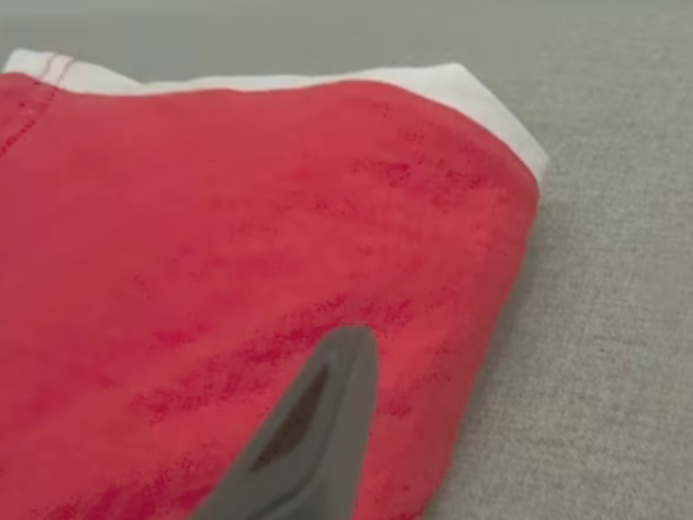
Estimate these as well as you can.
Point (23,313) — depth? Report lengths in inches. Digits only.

8.1

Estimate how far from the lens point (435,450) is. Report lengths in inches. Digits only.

6.9

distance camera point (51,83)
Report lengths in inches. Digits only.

10.1

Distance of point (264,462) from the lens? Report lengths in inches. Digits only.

3.5

